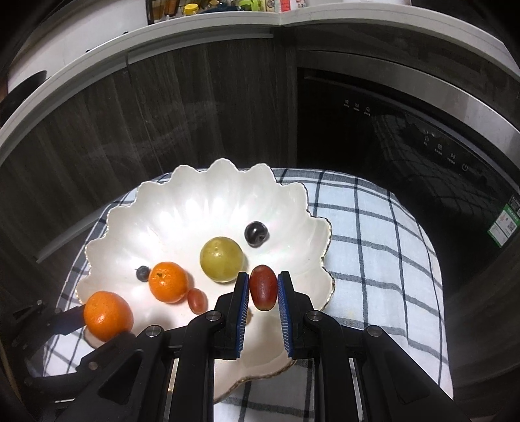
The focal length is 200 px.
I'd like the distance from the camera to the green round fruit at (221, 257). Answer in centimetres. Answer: I'd estimate 19.1 cm.
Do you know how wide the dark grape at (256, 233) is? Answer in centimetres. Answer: Around 2.8 cm, I'd say.
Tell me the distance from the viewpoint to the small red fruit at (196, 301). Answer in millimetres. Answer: About 186 mm.
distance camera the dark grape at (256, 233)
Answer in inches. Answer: About 9.2 in from the camera.
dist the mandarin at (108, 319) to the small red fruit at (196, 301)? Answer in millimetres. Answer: About 98 mm apart.
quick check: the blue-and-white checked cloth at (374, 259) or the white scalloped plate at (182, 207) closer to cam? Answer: I'd say the blue-and-white checked cloth.
